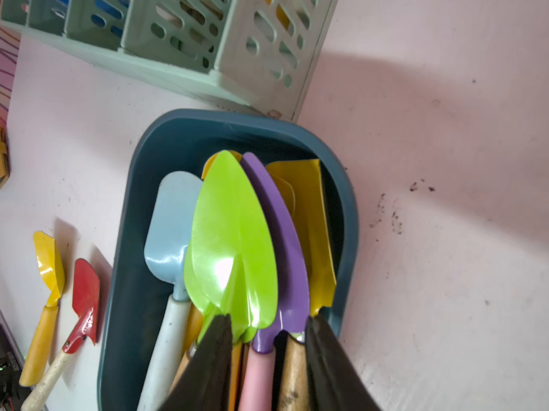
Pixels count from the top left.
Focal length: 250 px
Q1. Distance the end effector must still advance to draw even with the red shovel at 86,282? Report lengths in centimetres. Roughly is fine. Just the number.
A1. 16

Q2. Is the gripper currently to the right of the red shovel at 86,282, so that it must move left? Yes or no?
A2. Yes

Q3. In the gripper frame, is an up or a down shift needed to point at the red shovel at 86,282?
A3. down

